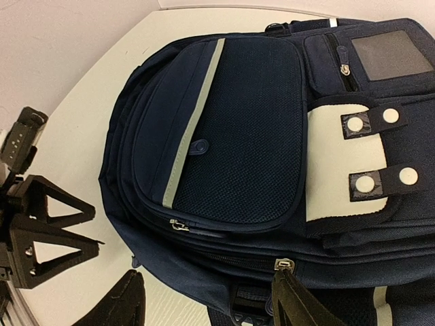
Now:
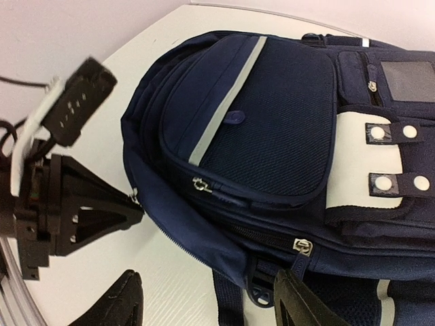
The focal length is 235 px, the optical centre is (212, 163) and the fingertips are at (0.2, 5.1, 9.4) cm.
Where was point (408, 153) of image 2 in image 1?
[391, 142]
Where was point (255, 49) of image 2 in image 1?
[213, 57]
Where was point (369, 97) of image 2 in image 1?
[343, 83]
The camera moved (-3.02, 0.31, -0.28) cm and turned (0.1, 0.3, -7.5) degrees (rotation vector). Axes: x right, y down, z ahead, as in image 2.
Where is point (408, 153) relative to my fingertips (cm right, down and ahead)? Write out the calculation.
Same point in image 1: (391, 142)
Lens distortion: too large to triangulate
Estimated depth ≈ 15.1 cm
Right of the camera ≈ 16.6 cm
Down from the camera ≈ -0.8 cm
From the fingertips = (right, down, depth) - fingertips = (16.6, -0.8, 15.1) - (0.2, 5.1, 9.4) = (16.4, -5.9, 5.7) cm
Is that point where the fingertips would close? no
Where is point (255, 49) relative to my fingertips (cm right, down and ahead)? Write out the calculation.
Same point in image 1: (213, 57)
Lens distortion: too large to triangulate
Estimated depth ≈ 25.6 cm
Right of the camera ≈ 5.1 cm
Down from the camera ≈ -13.7 cm
From the fingertips = (right, down, depth) - fingertips = (5.1, -13.7, 25.6) - (0.2, 5.1, 9.4) = (4.9, -18.8, 16.2) cm
Is that point where the fingertips would close? no
